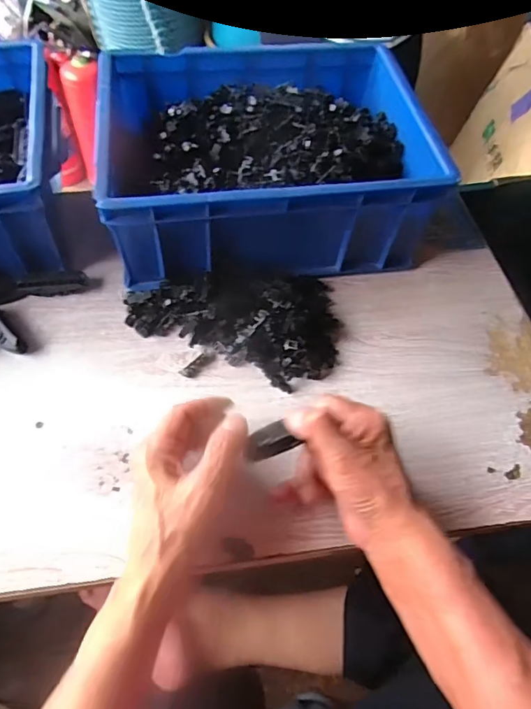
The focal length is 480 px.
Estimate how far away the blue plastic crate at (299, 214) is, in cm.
54.5
